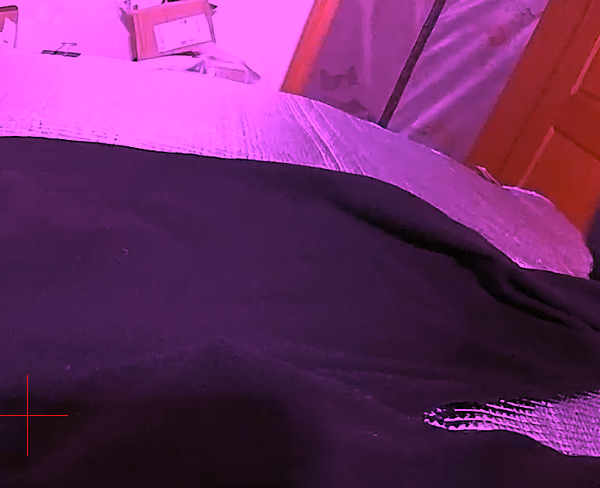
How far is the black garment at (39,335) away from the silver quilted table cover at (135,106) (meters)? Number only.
0.281
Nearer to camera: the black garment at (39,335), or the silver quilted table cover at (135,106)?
black garment
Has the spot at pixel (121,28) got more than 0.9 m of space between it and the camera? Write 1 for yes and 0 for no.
1
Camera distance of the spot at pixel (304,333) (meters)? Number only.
0.180
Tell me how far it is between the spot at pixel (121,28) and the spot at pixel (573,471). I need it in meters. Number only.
1.379
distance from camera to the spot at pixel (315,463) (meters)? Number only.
0.124
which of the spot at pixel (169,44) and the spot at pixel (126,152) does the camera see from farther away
spot at pixel (169,44)
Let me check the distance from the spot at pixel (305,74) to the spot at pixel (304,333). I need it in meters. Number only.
1.303
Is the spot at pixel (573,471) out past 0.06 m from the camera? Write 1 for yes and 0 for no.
1
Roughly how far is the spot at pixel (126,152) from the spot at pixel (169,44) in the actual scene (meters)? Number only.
0.993
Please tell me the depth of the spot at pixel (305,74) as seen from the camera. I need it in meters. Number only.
1.369
